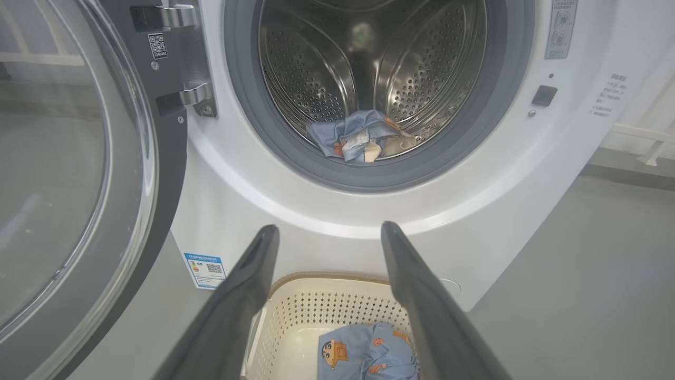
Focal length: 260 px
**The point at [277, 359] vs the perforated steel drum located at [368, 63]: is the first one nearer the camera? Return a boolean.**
True

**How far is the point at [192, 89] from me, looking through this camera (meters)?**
The point at [192, 89] sits about 0.268 meters away.

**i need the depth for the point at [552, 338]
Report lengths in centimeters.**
51.2 centimeters, roughly.

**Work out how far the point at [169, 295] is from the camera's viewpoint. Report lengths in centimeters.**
Around 52.1 centimeters.

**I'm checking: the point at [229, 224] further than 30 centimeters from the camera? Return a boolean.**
True

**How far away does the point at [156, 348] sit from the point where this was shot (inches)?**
Close to 17.4 inches.

